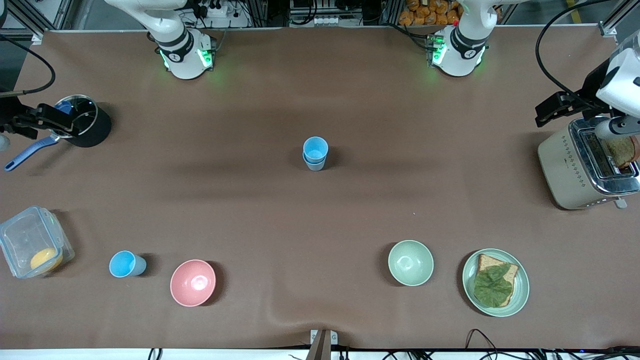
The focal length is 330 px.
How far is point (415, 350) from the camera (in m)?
0.937
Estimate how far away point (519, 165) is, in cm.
112.9
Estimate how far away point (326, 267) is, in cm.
102.5
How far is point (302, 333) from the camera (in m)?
0.953
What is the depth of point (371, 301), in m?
0.988
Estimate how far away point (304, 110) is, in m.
1.220
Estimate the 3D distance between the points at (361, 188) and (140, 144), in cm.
80.3
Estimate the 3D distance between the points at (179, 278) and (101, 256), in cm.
28.3
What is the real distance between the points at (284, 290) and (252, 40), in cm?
98.2
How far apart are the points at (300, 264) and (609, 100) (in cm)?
82.6
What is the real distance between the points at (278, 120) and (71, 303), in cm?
87.2
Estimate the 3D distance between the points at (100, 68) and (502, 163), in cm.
155.5
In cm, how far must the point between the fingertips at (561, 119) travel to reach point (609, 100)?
20.4
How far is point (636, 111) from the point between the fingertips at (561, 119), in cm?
20.9
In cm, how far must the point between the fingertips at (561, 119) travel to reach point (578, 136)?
43.3
